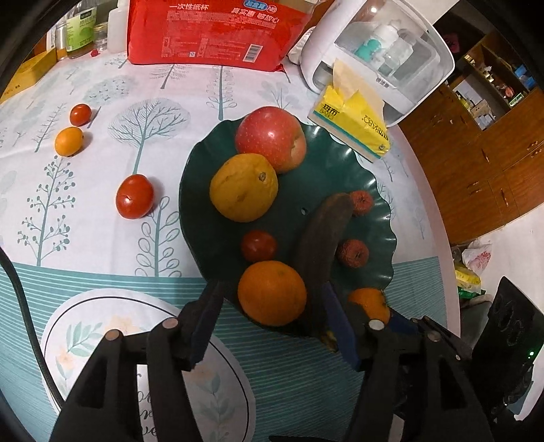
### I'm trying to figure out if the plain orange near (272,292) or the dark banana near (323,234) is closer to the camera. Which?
The plain orange

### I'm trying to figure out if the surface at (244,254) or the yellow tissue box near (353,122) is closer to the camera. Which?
The surface at (244,254)

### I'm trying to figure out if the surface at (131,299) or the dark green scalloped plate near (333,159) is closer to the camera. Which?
The surface at (131,299)

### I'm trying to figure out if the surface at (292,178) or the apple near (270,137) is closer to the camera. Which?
The apple near (270,137)

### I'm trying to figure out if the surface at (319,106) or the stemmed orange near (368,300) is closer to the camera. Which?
The stemmed orange near (368,300)

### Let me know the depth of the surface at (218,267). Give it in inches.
About 6 in

